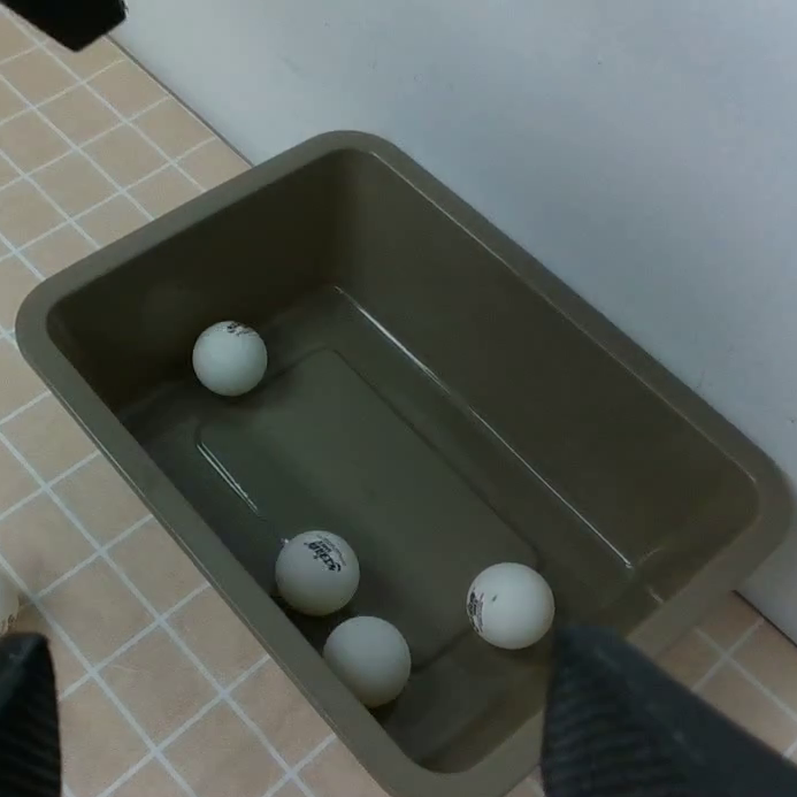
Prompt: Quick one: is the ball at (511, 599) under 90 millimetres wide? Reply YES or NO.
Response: YES

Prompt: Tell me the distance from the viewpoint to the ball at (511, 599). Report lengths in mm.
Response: 474

